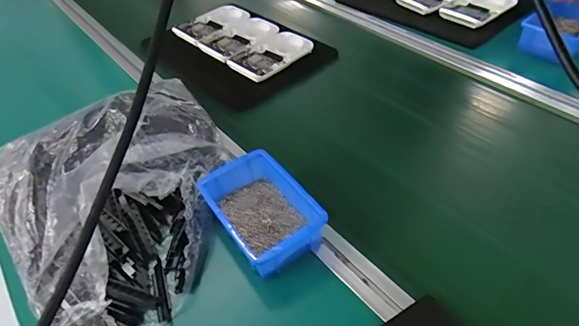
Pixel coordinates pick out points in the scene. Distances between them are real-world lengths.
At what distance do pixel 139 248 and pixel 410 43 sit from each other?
602 millimetres

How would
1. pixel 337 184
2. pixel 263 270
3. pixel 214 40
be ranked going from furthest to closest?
pixel 214 40 > pixel 337 184 > pixel 263 270

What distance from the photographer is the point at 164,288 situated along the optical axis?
1.505 feet

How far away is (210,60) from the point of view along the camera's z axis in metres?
0.77

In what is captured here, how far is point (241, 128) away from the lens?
663mm

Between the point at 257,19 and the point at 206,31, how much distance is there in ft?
0.36

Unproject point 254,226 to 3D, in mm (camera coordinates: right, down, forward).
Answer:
(-41, 75, 484)

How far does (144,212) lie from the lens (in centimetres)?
51.7

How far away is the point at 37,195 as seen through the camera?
0.50m

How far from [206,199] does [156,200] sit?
75 mm

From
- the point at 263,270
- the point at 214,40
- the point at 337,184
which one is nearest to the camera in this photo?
the point at 263,270

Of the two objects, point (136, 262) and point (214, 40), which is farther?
point (214, 40)

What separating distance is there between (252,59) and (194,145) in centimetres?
29.7

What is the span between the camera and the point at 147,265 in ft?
1.57

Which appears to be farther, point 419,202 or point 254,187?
point 419,202

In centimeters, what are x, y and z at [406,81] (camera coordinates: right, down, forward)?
(24.1, -16.9, 83.6)

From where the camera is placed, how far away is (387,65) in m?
0.82

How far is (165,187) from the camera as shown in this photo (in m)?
0.53

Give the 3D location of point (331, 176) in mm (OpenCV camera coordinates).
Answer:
(77, 25, 742)

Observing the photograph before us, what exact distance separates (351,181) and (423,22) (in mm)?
365

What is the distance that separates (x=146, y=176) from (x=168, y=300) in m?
0.17

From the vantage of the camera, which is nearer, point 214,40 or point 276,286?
point 276,286

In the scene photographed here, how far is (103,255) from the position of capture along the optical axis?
45.5 cm
